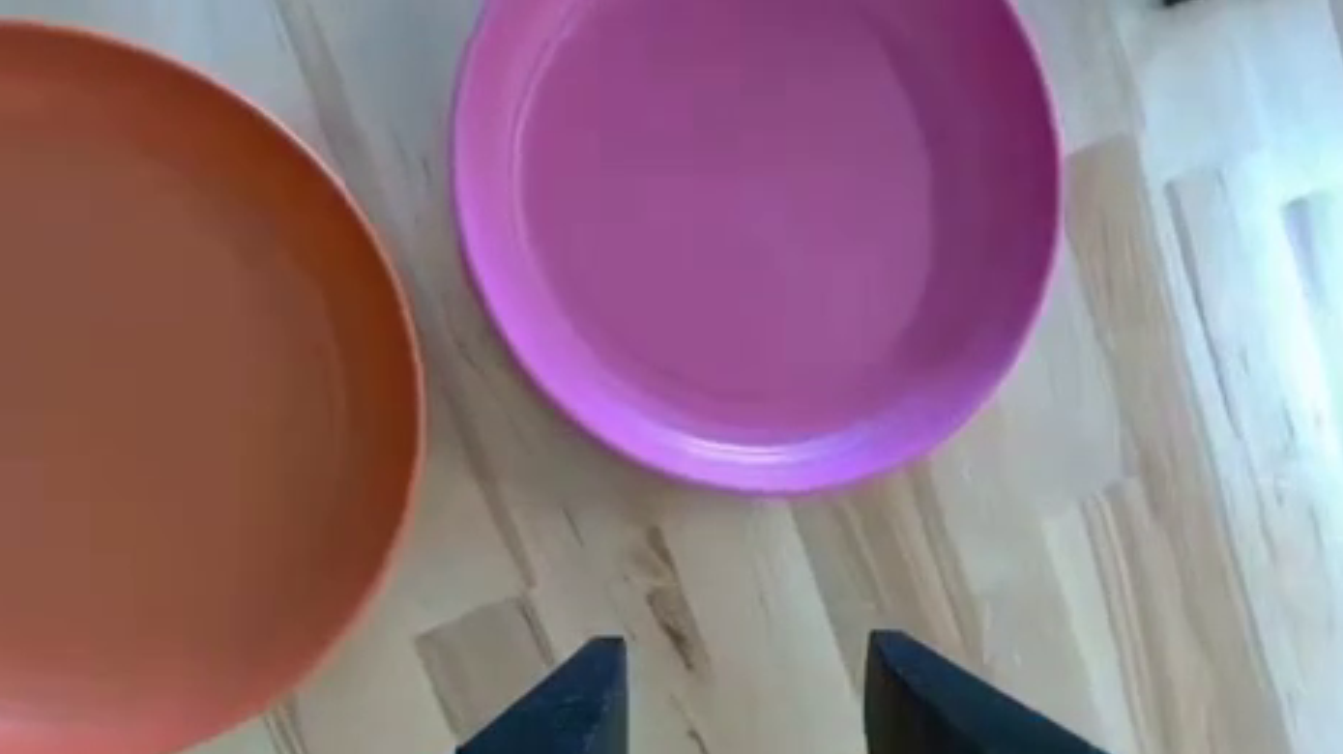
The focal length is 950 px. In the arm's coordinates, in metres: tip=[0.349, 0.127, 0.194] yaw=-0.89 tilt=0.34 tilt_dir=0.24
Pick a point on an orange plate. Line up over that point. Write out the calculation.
Orange plate: at (24, 384)
Spot straight below the gripper: (602, 540)
Gap right in the image ≈ -0.169 m
Gap up in the image ≈ 0.047 m
Image right, in the arm's axes = (cos(yaw), sin(yaw)) = (cos(-0.89), sin(-0.89)) = (0.629, -0.777)
Image up, in the arm's axes = (-sin(yaw), cos(yaw)) = (0.777, 0.629)
Move = gap right × image right + gap up × image up = -0.169 × (0.629, -0.777) + 0.047 × (0.777, 0.629) = (-0.070, 0.161) m
New position = tip + move = (0.349, 0.127) + (-0.070, 0.161) = (0.279, 0.288) m
Distance to move = √((-0.070)² + 0.161²) = 0.176 m
Lined up already (within 0.02 m)? 0.176 ≥ 0.02, so no
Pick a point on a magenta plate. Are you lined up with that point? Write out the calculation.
Magenta plate: at (755, 227)
Spot straight below the gripper: (602, 540)
Gap right in the image ≈ 0.050 m
Gap up in the image ≈ 0.104 m
Image right, in the arm's axes = (cos(yaw), sin(yaw)) = (cos(-0.89), sin(-0.89)) = (0.629, -0.777)
Image up, in the arm's axes = (-sin(yaw), cos(yaw)) = (0.777, 0.629)
Move = gap right × image right + gap up × image up = 0.050 × (0.629, -0.777) + 0.104 × (0.777, 0.629) = (0.112, 0.027) m
New position = tip + move = (0.349, 0.127) + (0.112, 0.027) = (0.461, 0.154) m
Distance to move = √(0.112² + 0.027²) = 0.115 m
Lined up (within 0.02 m)? 0.115 ≥ 0.02, so no
